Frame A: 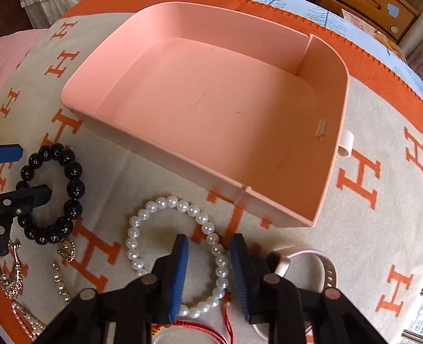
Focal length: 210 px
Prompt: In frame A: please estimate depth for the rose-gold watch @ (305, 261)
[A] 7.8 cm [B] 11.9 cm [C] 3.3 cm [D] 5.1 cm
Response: B

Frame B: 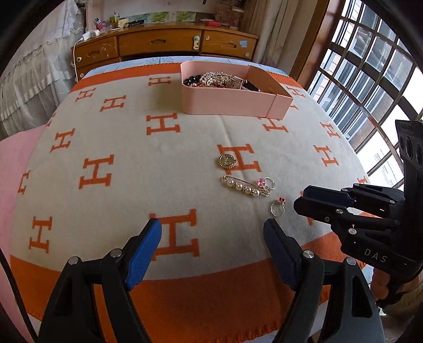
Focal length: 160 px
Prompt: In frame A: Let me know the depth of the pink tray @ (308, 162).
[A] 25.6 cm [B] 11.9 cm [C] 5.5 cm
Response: B

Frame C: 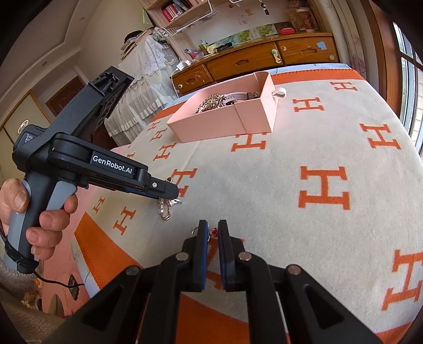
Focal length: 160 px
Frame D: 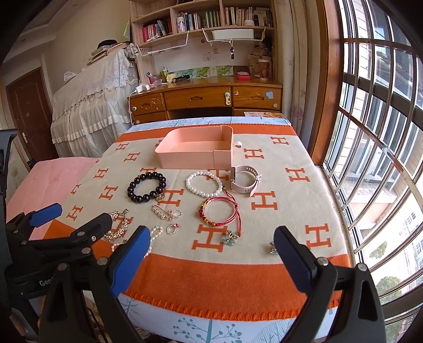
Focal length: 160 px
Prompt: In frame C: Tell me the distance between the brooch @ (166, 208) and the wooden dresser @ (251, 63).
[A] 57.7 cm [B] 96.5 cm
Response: B

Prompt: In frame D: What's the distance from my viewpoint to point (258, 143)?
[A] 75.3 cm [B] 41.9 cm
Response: B

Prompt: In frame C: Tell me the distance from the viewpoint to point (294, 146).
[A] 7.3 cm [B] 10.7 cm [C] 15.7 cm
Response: C

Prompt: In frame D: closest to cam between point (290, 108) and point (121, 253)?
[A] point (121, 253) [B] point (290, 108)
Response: A

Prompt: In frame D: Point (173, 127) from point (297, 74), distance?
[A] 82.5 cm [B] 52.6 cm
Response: A

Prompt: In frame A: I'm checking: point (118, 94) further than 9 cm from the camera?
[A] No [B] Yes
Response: B

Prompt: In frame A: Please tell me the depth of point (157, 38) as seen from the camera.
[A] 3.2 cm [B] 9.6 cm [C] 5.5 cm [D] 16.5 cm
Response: D

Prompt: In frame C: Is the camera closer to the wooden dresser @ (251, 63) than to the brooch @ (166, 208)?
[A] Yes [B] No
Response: B

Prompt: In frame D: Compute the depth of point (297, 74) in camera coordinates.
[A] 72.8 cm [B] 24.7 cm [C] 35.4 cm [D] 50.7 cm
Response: A

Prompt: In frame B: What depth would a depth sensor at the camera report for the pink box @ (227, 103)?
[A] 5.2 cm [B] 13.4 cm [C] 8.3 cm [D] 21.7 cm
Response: D

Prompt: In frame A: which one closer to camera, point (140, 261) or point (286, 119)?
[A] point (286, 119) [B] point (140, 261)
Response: B

